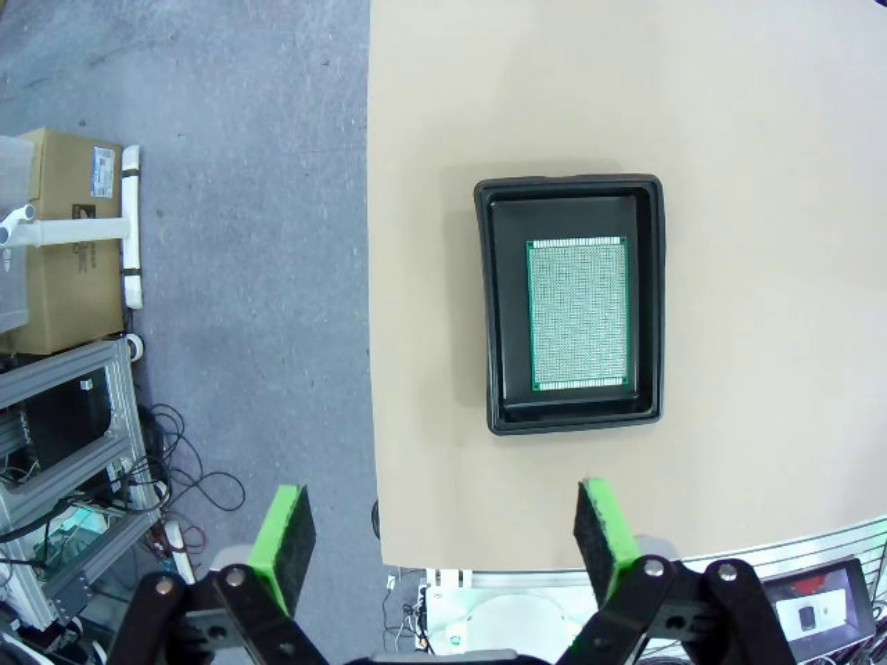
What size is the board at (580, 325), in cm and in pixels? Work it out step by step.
Actual size ≈ 11.9 cm
Edge pixels: (576, 239), (583, 387)
Size in the image = sqrt((583 - 576)^2 + (387 - 239)^2) = 148 px
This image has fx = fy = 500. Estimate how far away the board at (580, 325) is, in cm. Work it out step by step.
Depth = focal length * actual size / size in the image = 500 * 11.9 / 148 = 40.2 cm
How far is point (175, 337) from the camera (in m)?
1.353
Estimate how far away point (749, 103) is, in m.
0.336
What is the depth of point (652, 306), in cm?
35.3
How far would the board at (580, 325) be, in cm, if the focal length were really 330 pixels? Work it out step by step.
Depth = focal length * actual size / size in the image = 330 * 11.9 / 148 = 26.5 cm
